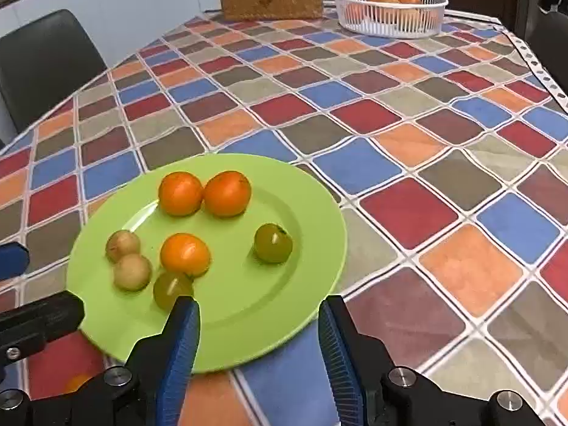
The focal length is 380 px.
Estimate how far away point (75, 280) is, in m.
0.26
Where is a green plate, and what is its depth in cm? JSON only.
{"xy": [254, 305], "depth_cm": 24.6}
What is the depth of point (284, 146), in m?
0.40
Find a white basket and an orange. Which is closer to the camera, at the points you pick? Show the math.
White basket: at (386, 19), depth ≈ 67.7 cm
Orange: at (184, 253), depth ≈ 26.2 cm
Depths: 26.2 < 67.7
Answer: orange
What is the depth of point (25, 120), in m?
0.91
